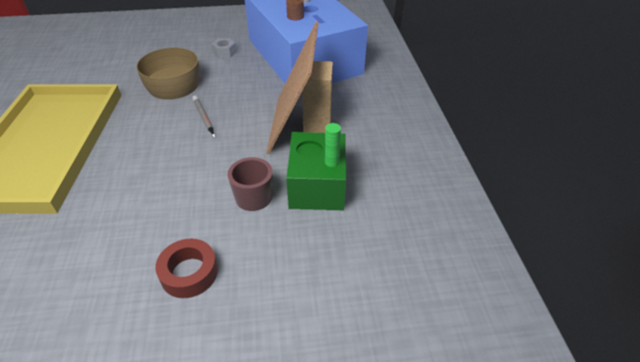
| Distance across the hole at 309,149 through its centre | 2.8 centimetres |
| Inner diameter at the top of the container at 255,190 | 3.7 centimetres |
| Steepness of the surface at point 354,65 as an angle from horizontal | 90° |
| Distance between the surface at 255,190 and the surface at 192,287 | 11.2 centimetres |
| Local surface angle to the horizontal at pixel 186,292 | 90° |
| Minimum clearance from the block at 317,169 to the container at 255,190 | 1.6 centimetres |
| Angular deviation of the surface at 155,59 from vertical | 4° |
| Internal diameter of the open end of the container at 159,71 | 8.0 centimetres |
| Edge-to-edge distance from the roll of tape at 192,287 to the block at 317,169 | 9.3 centimetres |
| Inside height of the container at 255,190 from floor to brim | 3.6 centimetres |
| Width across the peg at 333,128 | 1.5 centimetres |
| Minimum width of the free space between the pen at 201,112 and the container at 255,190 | 9.4 centimetres |
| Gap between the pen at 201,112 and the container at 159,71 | 1.3 centimetres |
